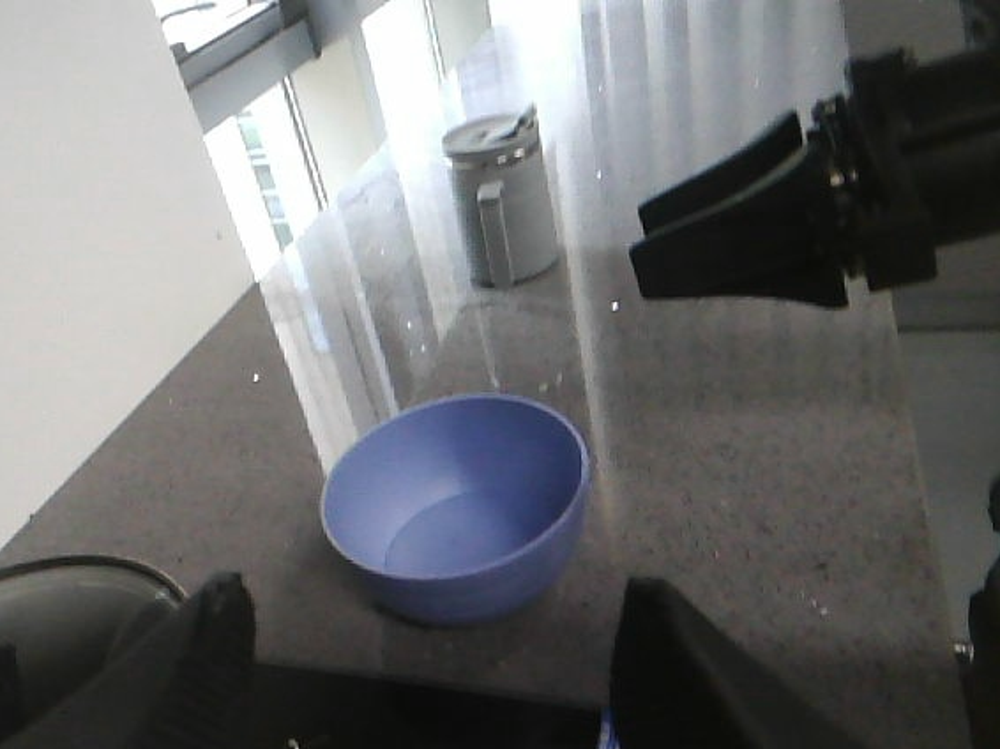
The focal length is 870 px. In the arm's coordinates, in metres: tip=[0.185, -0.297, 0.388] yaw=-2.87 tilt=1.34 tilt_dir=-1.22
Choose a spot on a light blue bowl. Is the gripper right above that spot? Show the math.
Light blue bowl: at (456, 504)
Where the gripper would land: below the picture
Gap right in the picture ≈ -0.053 m
Gap up in the picture ≈ 0.320 m
Picture right, in the arm's axes = (cos(yaw), sin(yaw)) = (cos(-2.87), sin(-2.87)) = (-0.963, -0.268)
Picture up, in the arm's axes = (-sin(yaw), cos(yaw)) = (0.268, -0.963)
Move = gap right · picture right + gap up · picture up = -0.053 · (-0.963, -0.268) + 0.320 · (0.268, -0.963) = (0.137, -0.294) m
Goal = tip + move = (0.185, -0.297) + (0.137, -0.294) = (0.322, -0.591) m
Distance to move = √(0.137² + (-0.294)²) = 0.324 m
Lined up (within 0.02 m)? 0.324 ≥ 0.02, so no
